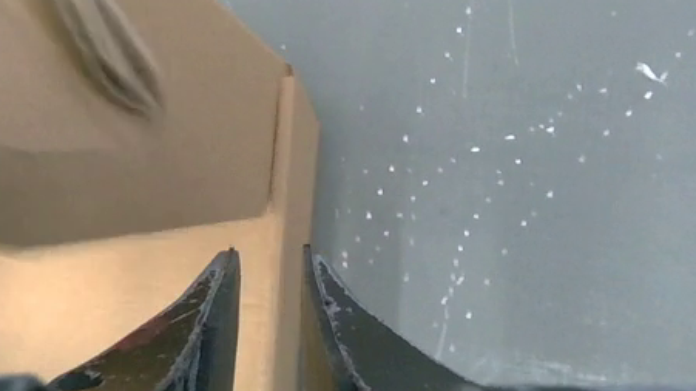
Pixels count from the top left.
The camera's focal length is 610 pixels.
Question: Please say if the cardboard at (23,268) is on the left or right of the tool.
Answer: left

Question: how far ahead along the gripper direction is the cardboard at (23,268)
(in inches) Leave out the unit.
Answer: 3.0

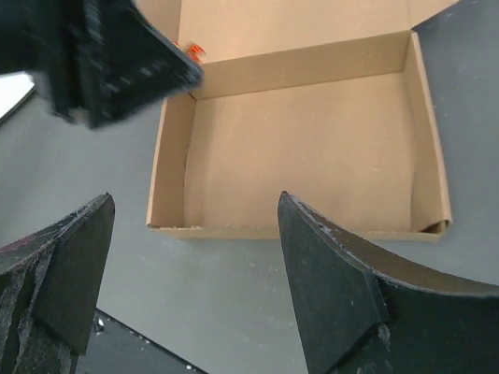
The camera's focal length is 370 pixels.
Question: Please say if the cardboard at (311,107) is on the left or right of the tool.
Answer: right

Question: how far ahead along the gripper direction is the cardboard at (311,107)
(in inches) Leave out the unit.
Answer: 8.9

